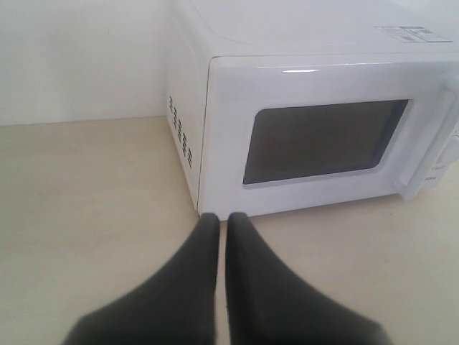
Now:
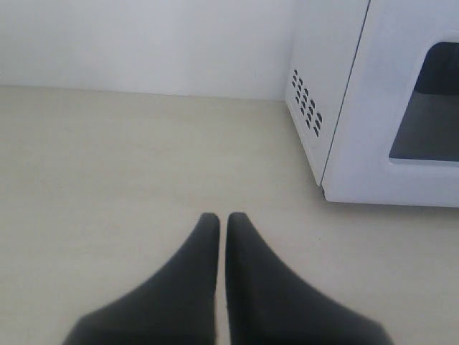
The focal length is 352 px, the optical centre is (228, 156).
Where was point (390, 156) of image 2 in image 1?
[244, 183]
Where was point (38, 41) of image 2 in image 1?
out of view
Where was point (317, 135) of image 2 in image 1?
[190, 167]
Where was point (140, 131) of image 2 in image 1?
[25, 174]
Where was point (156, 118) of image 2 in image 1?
[41, 155]
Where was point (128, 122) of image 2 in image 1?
[11, 165]
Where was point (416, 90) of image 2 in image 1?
[252, 140]
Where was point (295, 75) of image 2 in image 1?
[170, 101]
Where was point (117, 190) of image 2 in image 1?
[12, 248]
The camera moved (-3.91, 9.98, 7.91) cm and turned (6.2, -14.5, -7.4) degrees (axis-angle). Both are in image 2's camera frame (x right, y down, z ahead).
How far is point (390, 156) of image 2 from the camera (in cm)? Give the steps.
In image 1: (244, 183)
Lens distortion: small
Without the rotation = (244, 183) rotated by (-6.2, 14.5, 7.4) degrees = (331, 232)
Disparity in y = 232 − 156 = 76 px
Pixels from centre = 232 − 156 = 76 px
Depth = (focal length × move down − pixels from centre × move ahead) ÷ disparity = (352 × 9.98 − 76 × 7.91) ÷ 76 = (3512.96 − 601.16) ÷ 76 = 2911.8 ÷ 76 = 38.3 cm
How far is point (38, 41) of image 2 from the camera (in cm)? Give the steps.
In image 1: out of view, so can't triangulate
Estimated depth ≈ 59.7 cm
